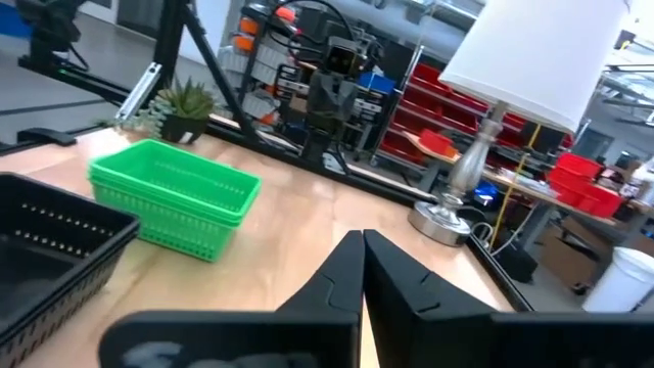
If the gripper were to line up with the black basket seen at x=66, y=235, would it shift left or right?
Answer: Left
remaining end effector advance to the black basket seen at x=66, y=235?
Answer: About 5.4 inches
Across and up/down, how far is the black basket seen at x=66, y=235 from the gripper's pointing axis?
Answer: Left: 8.8 inches, down: 3.0 inches
